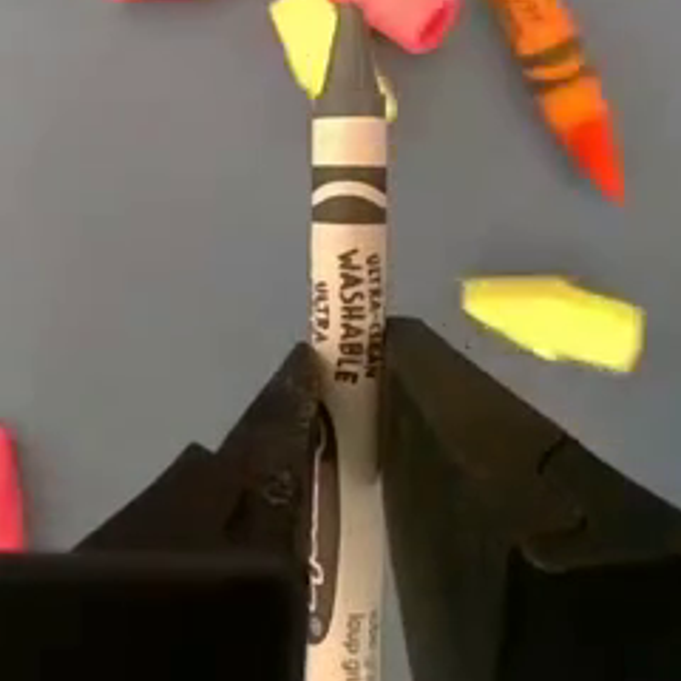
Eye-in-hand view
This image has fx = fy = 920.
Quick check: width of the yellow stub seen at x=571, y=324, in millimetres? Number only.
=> 11
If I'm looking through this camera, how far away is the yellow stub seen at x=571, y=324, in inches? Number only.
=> 5.2
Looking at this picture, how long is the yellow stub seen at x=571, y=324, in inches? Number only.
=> 1.0
